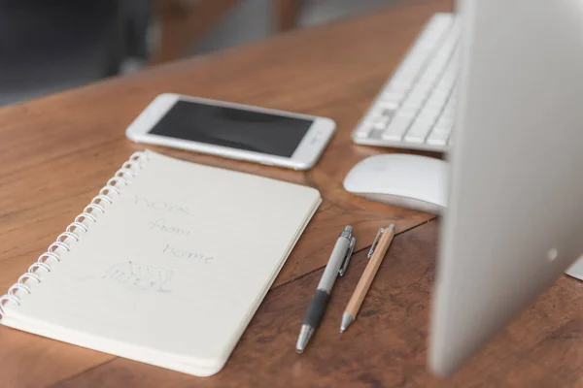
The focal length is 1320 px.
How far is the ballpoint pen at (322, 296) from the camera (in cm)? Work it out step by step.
Edges: (352, 228), (299, 352)
Real size across the view ~ 9.1 cm
Apparent size = sqrt((352 - 299)**2 + (352 - 228)**2) = 135 px
Depth = focal length * real size / apparent size = 1320 * 9.1 / 135 = 89.0 cm
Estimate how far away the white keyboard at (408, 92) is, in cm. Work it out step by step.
Edges: (435, 13), (435, 151)
Real size across the view ~ 10.9 cm
Apparent size = 151 - 13 = 138 px
Depth = focal length * real size / apparent size = 1320 * 10.9 / 138 = 104.3 cm
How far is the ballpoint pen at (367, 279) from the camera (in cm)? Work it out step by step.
Edges: (390, 224), (340, 332)
Real size across the view ~ 8.1 cm
Apparent size = sqrt((390 - 340)**2 + (332 - 224)**2) = 119 px
Depth = focal length * real size / apparent size = 1320 * 8.1 / 119 = 89.8 cm
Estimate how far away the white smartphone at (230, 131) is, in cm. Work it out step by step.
Edges: (138, 115), (327, 145)
Real size across the view ~ 14.9 cm
Apparent size = sqrt((327 - 138)**2 + (145 - 115)**2) = 191 px
Depth = focal length * real size / apparent size = 1320 * 14.9 / 191 = 103.0 cm
